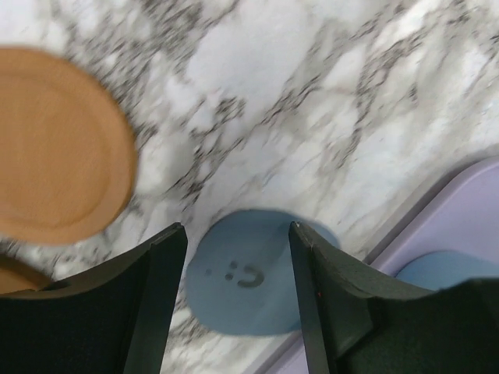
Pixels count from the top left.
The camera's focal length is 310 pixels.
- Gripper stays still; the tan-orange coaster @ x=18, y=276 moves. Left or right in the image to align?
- right
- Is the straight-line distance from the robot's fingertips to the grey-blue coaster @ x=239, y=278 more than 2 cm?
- yep
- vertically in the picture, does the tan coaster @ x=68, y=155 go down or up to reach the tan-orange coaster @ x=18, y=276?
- down
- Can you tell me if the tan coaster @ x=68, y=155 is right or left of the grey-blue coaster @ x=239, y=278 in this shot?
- left
